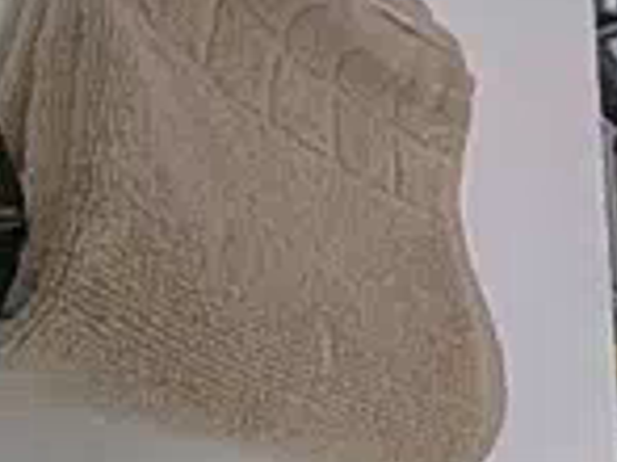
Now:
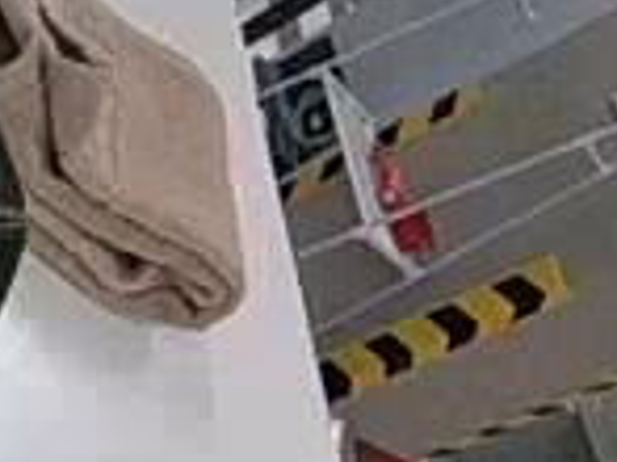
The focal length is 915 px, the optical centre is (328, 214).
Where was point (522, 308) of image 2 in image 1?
out of view
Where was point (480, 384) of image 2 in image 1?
out of view
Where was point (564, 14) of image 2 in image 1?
out of view
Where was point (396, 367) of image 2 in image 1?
out of view
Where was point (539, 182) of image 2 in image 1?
out of view
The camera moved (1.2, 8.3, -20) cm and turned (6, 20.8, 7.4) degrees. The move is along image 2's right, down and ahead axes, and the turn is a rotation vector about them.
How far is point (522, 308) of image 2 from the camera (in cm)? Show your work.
Match in image 1: out of view, so can't triangulate
Depth by eye ≈ 230.1 cm
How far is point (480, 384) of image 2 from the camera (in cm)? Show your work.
Match in image 1: out of view, so can't triangulate
Depth by eye ≈ 262.6 cm
